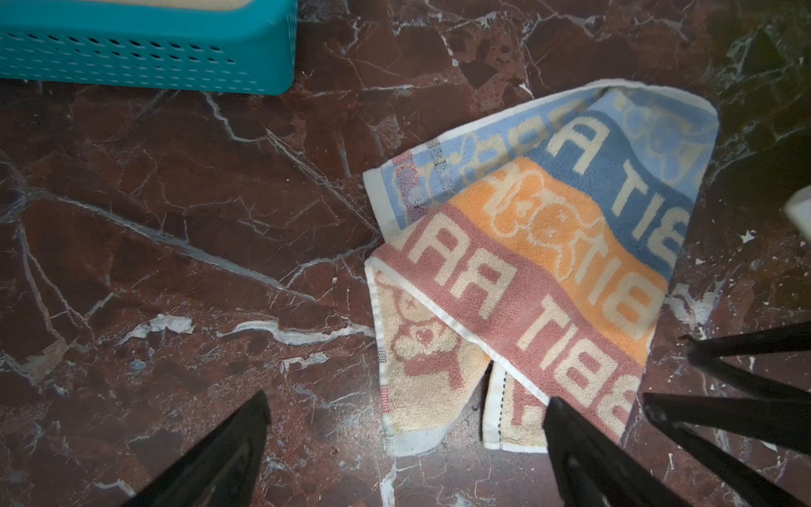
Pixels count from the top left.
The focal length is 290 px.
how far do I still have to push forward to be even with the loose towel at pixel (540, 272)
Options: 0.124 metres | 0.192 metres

0.124 metres

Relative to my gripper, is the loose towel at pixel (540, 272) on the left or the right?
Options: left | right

right

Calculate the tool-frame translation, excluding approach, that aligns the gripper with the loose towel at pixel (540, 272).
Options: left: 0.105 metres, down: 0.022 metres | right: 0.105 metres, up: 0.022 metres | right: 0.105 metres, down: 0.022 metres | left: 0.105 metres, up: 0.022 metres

right: 0.105 metres, down: 0.022 metres

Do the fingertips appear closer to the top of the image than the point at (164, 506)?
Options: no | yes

yes

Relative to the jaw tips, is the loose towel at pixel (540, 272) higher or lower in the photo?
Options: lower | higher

higher

